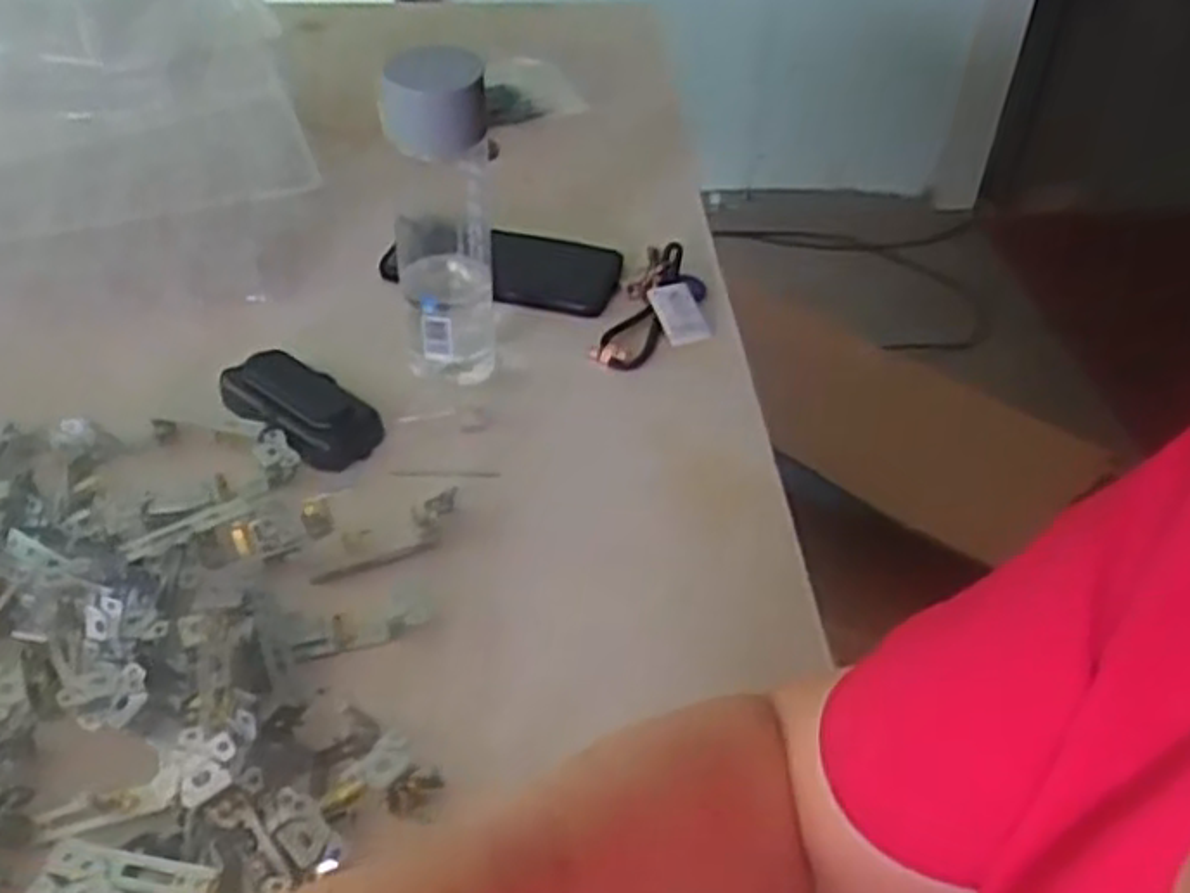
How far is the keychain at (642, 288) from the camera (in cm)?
74.2
